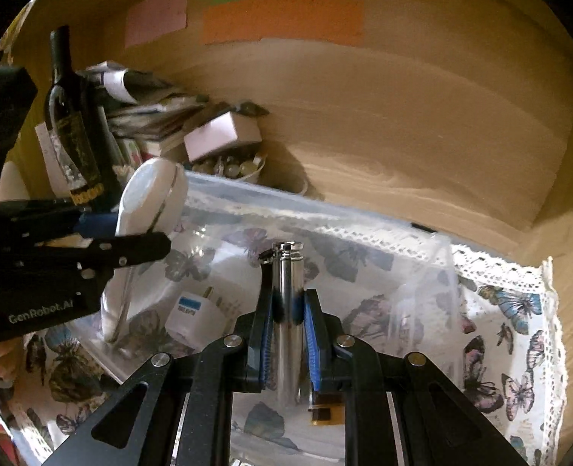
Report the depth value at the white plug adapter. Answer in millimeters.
131 millimetres or so.

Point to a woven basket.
I don't see the woven basket anywhere in the frame.

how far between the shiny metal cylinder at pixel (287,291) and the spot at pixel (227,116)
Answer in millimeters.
Just about 204 millimetres.

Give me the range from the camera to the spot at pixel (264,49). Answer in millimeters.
That's 219 millimetres.

